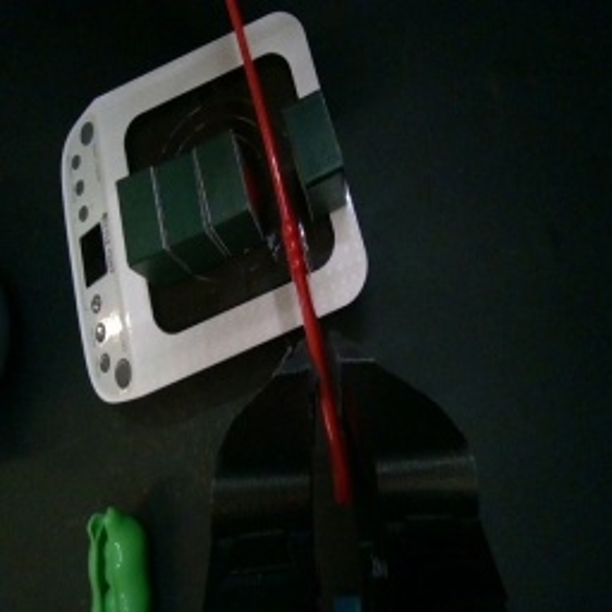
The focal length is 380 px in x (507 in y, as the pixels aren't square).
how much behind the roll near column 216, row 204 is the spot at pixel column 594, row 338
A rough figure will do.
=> 30 mm
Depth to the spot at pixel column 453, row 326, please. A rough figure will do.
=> 228 mm
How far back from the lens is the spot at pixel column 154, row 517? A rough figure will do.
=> 230 mm
